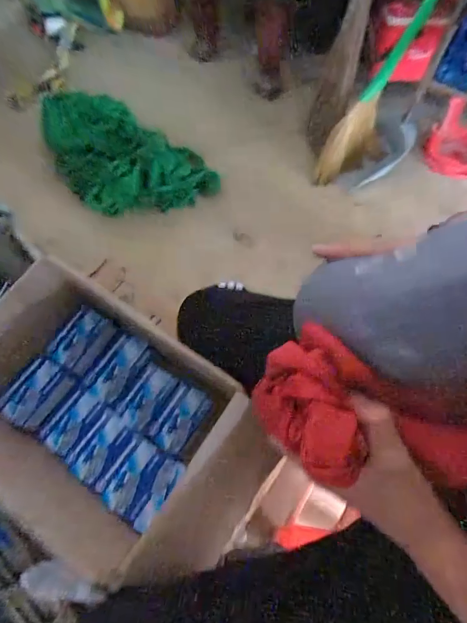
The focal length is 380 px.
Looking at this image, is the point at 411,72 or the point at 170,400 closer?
the point at 170,400

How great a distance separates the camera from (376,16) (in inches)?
41.35

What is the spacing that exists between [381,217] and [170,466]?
1113mm

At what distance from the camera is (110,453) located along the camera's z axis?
58.0 centimetres

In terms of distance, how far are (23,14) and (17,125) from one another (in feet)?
1.615

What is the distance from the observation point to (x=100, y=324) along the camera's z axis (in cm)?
62.5

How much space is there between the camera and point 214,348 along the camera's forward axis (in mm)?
452

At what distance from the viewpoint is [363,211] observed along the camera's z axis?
50.89 inches

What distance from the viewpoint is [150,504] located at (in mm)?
530

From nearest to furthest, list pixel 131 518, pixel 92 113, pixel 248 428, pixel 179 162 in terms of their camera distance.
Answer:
pixel 248 428, pixel 131 518, pixel 92 113, pixel 179 162

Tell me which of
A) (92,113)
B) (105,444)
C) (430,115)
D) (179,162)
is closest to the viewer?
(105,444)

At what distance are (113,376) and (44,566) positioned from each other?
0.901 ft

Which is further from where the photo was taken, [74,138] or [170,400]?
[74,138]

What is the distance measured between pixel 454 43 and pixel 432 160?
1.078ft

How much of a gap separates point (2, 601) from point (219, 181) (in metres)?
1.158

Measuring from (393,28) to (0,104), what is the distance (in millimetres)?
1426

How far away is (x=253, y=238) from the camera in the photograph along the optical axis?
134.6cm

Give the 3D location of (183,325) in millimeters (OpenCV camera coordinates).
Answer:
(-61, 18, 465)

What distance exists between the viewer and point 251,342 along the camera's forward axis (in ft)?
1.482

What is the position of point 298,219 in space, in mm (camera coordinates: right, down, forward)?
(225, -315, 1307)

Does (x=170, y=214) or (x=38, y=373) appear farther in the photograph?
(x=170, y=214)

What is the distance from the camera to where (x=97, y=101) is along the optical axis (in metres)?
1.056

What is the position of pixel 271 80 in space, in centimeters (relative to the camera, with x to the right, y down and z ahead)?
(15.6, -95.5, 157.6)
